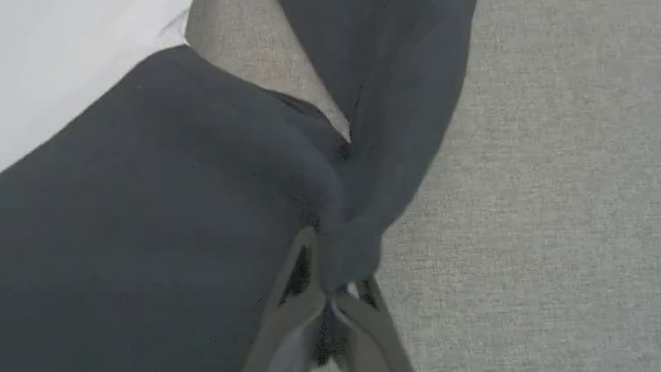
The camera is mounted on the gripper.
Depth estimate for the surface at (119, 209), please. 182 mm.
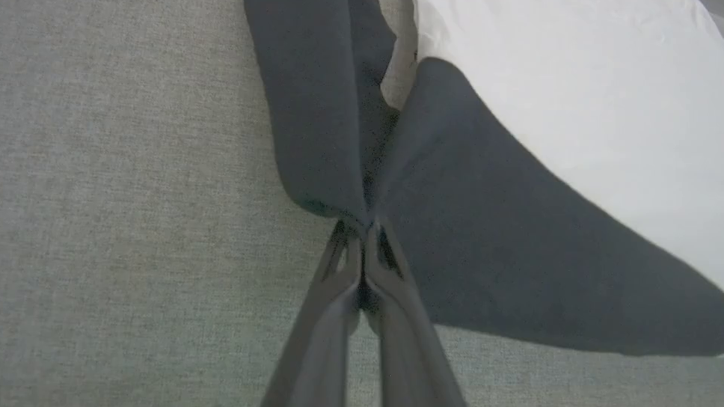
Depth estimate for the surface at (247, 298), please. 161 mm.
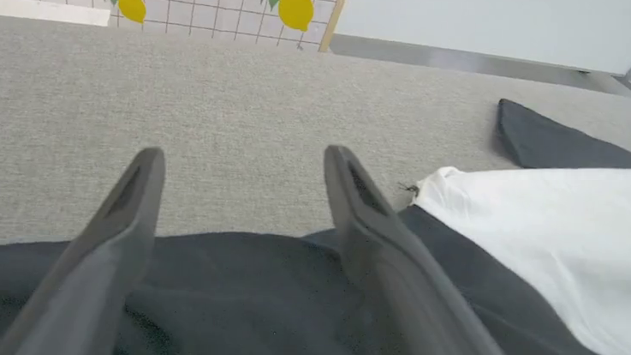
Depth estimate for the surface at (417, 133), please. 316 mm.
